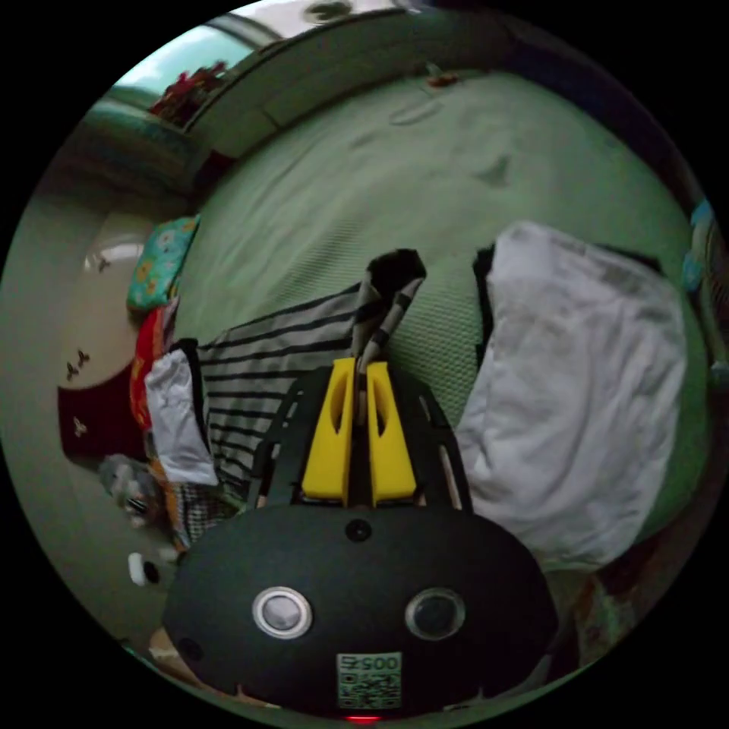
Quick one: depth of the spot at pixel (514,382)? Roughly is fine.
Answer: roughly 17 cm
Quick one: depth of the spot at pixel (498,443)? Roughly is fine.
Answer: roughly 17 cm
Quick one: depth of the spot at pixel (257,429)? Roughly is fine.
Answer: roughly 39 cm
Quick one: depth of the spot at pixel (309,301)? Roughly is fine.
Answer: roughly 37 cm
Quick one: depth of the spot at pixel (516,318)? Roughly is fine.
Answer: roughly 16 cm
